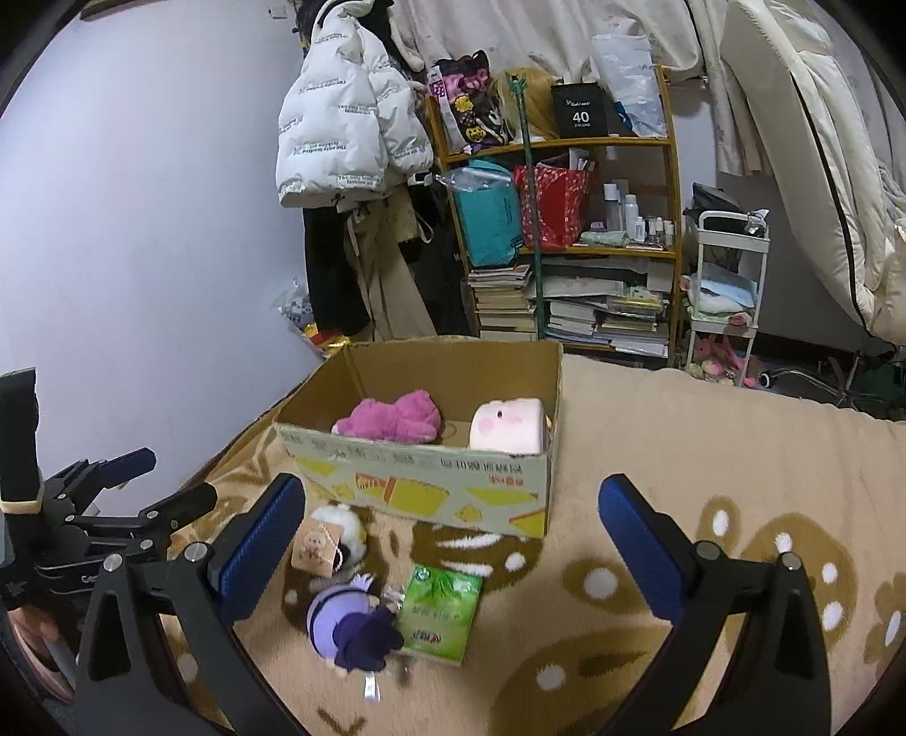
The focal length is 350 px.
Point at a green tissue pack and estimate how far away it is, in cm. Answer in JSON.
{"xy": [439, 612], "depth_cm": 20.8}
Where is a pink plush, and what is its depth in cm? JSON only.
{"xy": [397, 419], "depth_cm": 35.8}
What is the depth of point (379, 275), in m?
1.143
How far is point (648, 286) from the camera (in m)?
0.948
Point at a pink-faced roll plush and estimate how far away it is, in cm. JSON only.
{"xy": [507, 425], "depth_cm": 24.3}
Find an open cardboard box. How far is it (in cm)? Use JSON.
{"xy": [431, 487], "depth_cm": 26.3}
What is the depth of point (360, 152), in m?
0.721
